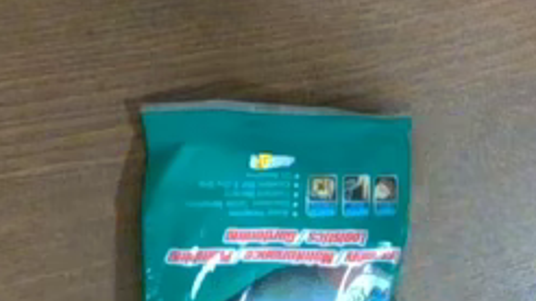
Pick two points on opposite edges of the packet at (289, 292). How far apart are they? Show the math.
Real size ≈ 12.5 cm
Edge pixels: (144, 292), (395, 292)
Apparent size = 395 - 144 = 251 px
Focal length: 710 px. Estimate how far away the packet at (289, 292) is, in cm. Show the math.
Distance from the camera = focal length * real size / apparent size = 710 * 12.5 / 251 = 35.4 cm
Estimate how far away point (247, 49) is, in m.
0.361
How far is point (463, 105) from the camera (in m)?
0.388
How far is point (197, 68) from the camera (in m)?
0.354
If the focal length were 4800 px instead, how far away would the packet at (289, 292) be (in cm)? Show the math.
Distance from the camera = focal length * real size / apparent size = 4800 * 12.5 / 251 = 239.0 cm
